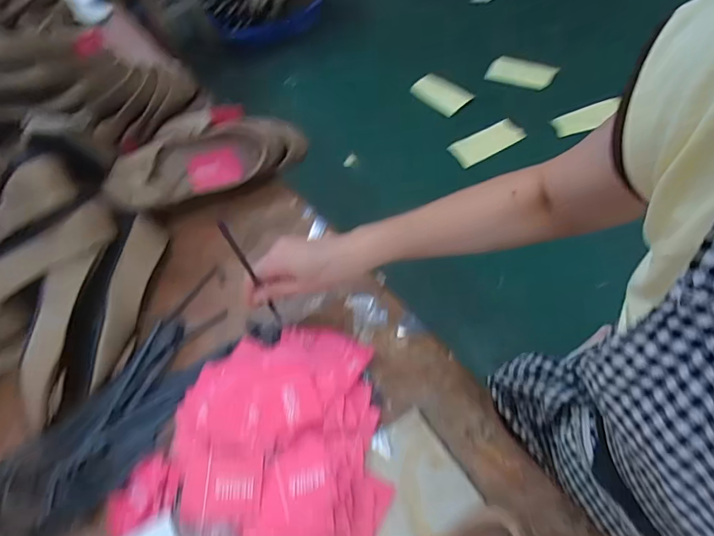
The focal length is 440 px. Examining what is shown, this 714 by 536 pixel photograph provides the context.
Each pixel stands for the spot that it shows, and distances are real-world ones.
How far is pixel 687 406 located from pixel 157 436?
49.3cm

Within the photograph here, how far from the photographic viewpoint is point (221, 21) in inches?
93.36

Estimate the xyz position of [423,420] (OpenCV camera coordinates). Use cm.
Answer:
(6.8, 15.6, 44.8)

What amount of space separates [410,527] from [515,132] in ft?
5.71

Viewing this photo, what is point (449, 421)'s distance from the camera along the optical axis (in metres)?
0.45

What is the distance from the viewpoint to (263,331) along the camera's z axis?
0.56m

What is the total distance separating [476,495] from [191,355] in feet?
1.22

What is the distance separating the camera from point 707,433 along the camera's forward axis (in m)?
0.24

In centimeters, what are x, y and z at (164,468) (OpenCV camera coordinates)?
(-20.5, 21.2, 46.7)

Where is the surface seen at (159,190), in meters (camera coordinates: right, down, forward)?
(-0.289, -0.113, 0.641)

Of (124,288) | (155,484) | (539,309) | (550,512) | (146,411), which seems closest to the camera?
(550,512)

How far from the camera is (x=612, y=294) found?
4.280 feet

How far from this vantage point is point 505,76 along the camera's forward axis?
6.502 feet

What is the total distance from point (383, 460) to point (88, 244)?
0.45 metres

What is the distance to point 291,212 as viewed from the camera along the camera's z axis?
2.291 feet

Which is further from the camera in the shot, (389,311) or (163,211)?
(163,211)

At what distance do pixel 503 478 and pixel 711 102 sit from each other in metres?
0.34

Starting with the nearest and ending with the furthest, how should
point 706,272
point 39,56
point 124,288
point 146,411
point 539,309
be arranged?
1. point 706,272
2. point 146,411
3. point 124,288
4. point 39,56
5. point 539,309

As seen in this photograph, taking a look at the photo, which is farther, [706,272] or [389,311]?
[389,311]

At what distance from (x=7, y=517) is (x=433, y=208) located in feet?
1.92

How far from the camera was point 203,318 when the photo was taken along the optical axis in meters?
0.60

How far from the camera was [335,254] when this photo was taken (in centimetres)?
46.6
